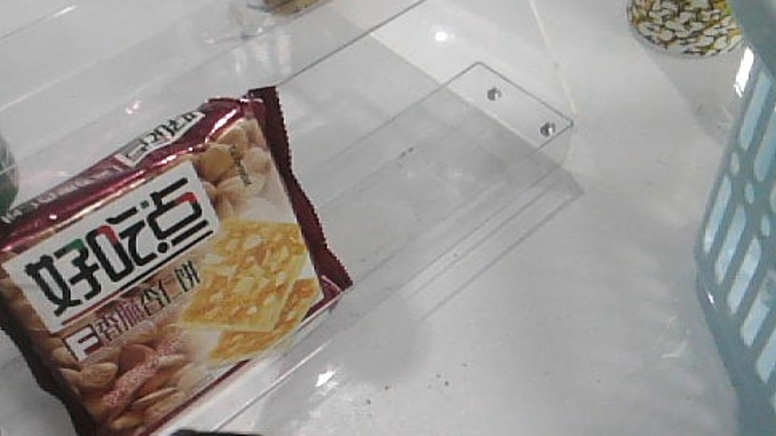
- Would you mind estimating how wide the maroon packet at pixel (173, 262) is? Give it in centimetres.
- roughly 13.6cm
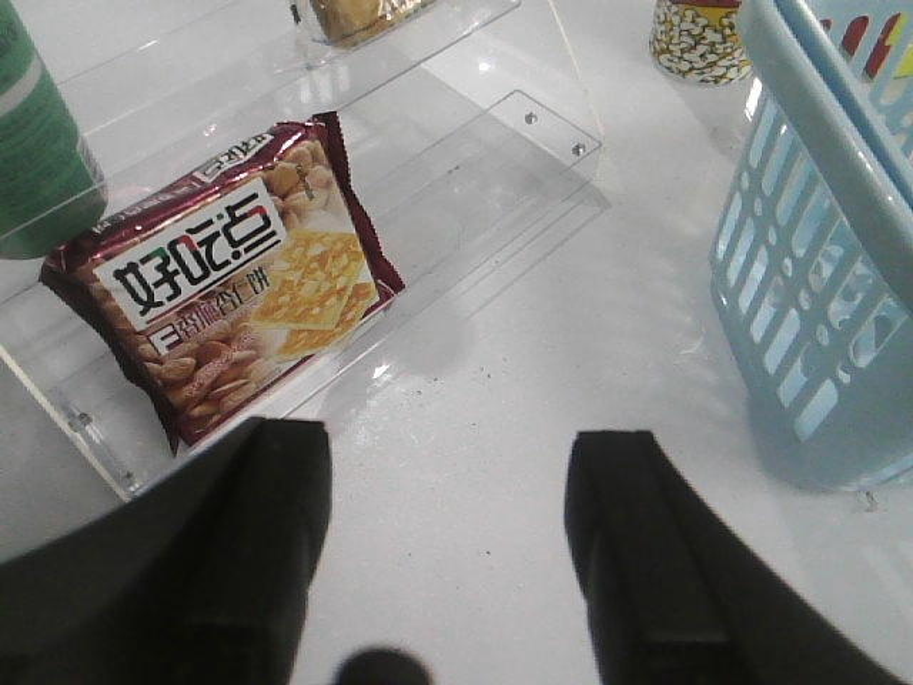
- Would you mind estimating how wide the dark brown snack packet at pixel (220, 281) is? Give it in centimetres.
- roughly 13.4cm
